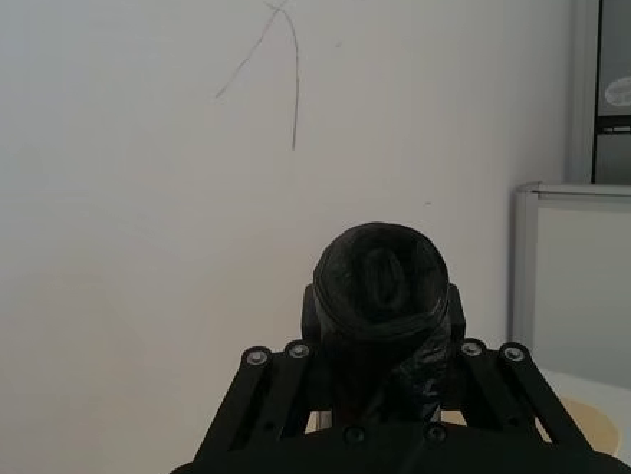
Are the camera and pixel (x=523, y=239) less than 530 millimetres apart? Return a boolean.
False
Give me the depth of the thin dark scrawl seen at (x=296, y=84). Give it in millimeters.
462
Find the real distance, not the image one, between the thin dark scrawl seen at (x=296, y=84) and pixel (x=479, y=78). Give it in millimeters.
334
